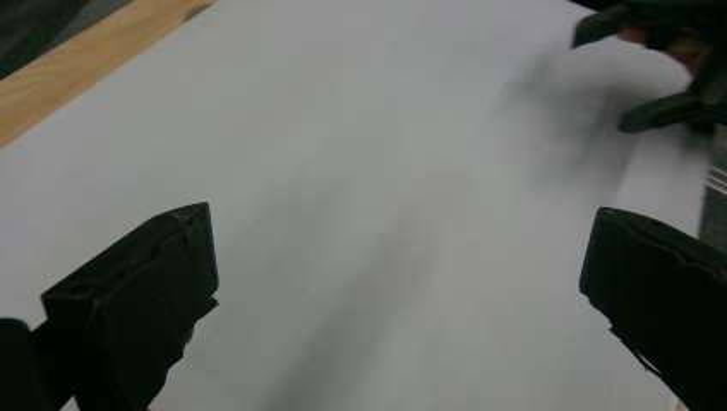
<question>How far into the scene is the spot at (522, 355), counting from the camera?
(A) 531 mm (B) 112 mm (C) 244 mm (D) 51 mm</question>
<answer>(C)</answer>
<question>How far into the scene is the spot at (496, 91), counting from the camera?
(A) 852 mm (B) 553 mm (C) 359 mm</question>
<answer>(C)</answer>
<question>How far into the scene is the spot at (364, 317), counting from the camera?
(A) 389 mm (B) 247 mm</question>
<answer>(B)</answer>
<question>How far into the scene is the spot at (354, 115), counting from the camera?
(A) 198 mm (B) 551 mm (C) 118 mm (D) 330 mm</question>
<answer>(D)</answer>
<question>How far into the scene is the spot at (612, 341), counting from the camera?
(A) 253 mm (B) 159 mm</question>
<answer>(A)</answer>
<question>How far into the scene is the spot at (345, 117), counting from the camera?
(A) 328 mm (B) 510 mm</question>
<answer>(A)</answer>
